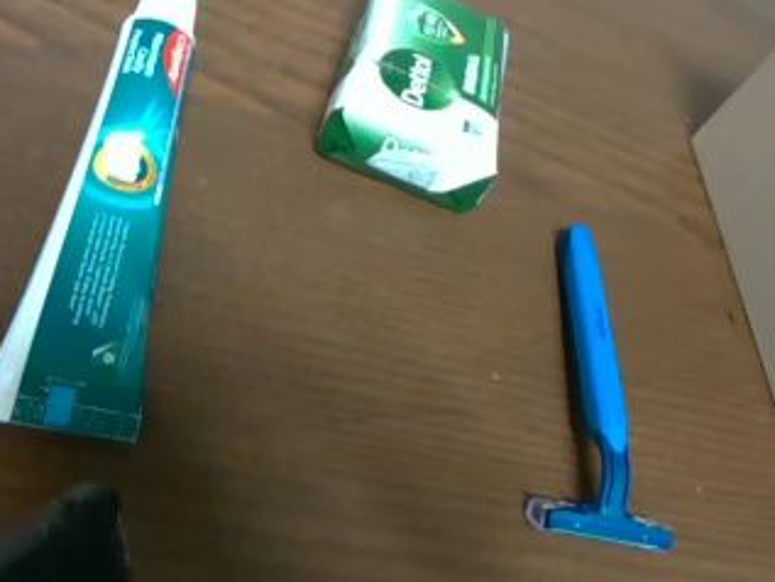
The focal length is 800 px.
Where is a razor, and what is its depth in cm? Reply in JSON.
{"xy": [597, 519], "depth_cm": 21.7}
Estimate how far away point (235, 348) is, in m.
0.211
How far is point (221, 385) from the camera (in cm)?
20.3
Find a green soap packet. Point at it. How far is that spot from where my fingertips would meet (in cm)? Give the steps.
Where the fingertips would meet: at (480, 522), depth ≈ 9.5 cm
Green soap packet: at (409, 130), depth ≈ 25.4 cm
Forward = object depth - fingertip depth = 25.4 - 9.5 = 15.9 cm
Right of the fingertips ≈ -2.4 cm
Down from the fingertips ≈ -6.9 cm
Distance = sqrt(forward^2 + right^2 + down^2) = sqrt(15.9^2 + (-2.4)^2 + (-6.9)^2) = 17.5 cm
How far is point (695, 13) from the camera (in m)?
0.469
